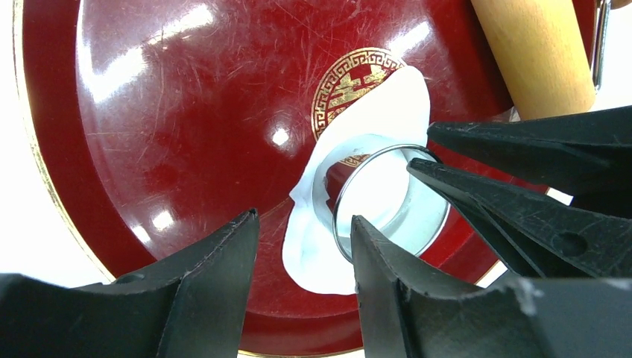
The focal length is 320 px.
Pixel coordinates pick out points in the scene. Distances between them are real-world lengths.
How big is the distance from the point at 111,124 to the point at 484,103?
0.224 metres

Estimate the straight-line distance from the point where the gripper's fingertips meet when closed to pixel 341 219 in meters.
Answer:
0.045

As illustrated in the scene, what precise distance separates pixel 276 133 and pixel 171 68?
5.9 centimetres

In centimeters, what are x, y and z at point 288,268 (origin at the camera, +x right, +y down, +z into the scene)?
(-1.6, 5.3, 20.3)

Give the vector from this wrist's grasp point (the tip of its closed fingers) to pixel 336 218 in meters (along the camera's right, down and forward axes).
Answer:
(0.017, 0.002, 0.027)

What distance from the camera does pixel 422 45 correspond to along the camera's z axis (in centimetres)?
18.8

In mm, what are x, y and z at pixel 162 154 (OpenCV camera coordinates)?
(-74, -14, 158)

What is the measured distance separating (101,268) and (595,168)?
0.675 feet

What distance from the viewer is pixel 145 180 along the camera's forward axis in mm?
159

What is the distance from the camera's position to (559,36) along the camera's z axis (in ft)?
0.560

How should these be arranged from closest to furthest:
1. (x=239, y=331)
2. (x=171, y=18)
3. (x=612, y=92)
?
(x=239, y=331)
(x=171, y=18)
(x=612, y=92)

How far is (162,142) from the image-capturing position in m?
0.156

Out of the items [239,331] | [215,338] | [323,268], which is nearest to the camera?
[215,338]

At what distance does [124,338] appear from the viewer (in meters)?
0.053

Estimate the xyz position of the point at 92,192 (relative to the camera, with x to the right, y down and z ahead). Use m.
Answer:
(-0.101, 0.004, 0.146)

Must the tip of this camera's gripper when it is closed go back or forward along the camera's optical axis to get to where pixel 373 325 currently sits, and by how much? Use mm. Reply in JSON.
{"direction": "back", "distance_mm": 63}

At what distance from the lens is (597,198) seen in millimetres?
139

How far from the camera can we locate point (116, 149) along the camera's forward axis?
0.150 metres

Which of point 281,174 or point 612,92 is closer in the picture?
point 281,174

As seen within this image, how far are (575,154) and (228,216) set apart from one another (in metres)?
0.161

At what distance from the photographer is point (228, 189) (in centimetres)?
17.5

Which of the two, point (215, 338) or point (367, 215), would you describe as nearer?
point (215, 338)

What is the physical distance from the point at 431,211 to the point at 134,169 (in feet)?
0.534

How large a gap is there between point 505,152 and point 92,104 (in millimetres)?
186

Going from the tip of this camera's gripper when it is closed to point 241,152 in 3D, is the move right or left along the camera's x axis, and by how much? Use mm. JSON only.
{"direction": "left", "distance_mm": 33}

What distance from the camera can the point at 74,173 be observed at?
5.39 inches

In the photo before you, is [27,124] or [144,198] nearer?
[27,124]
